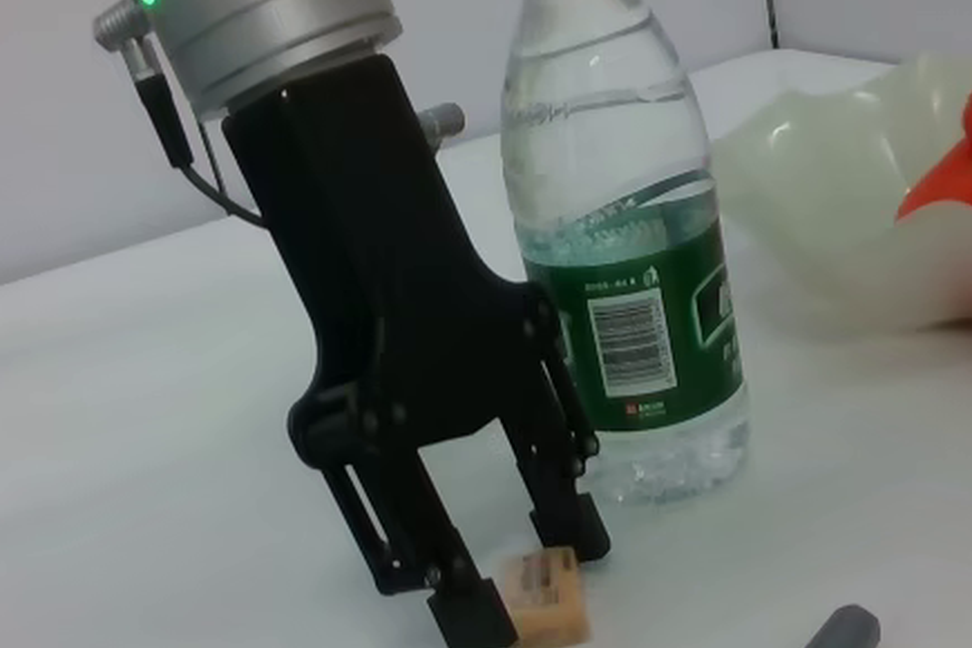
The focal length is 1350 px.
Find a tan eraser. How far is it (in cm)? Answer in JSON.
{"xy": [550, 597], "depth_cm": 35.9}
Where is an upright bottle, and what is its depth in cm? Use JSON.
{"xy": [629, 269], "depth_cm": 37.7}
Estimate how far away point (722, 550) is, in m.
0.383
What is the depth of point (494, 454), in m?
0.471
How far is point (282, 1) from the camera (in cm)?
29.7
